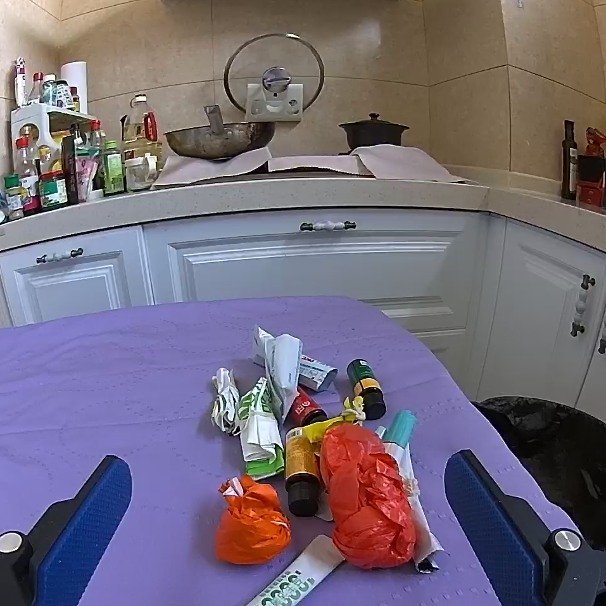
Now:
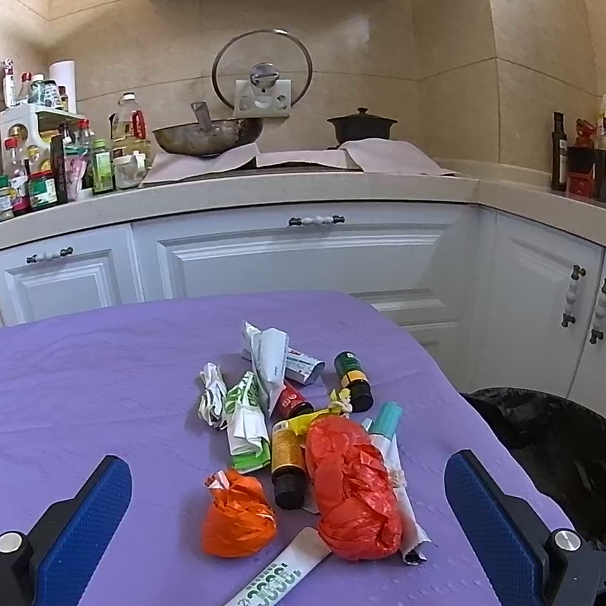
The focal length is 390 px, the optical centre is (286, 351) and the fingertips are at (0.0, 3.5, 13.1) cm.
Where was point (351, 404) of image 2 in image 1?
[365, 412]
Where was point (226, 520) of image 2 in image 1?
[240, 528]
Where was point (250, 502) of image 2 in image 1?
[264, 509]
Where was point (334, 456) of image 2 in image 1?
[350, 464]
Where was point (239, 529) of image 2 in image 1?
[254, 536]
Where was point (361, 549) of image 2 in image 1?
[375, 558]
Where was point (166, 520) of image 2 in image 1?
[176, 525]
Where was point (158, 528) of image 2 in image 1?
[168, 533]
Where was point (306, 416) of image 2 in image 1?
[321, 424]
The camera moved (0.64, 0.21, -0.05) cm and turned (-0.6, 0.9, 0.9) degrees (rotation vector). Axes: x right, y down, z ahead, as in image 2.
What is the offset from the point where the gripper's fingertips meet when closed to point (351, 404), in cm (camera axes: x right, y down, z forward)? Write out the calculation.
In image 1: (365, 412)
Lens distortion: small
With the camera's turn undone = (365, 412) rotated by (0.6, -0.9, -0.9) degrees = (359, 406)
Parallax in x = 359 − 351 = 8 px, too small to triangulate
Estimated depth ≈ 32.3 cm
Right of the camera ≈ 5.5 cm
Down from the camera ≈ 4.5 cm
Offset = (right, down, depth) − fingertips = (5.5, 4.5, 32.3) − (0.0, 3.5, 13.1) = (5.5, 1.0, 19.2) cm
Between the fingers? no
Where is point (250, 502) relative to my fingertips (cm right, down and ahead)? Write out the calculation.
In image 1: (264, 509)
Lens distortion: too large to triangulate
Estimated depth ≈ 21.1 cm
Right of the camera ≈ -2.1 cm
Down from the camera ≈ 8.7 cm
Offset = (right, down, depth) − fingertips = (-2.1, 8.7, 21.1) − (0.0, 3.5, 13.1) = (-2.1, 5.2, 8.0) cm
Between the fingers? no
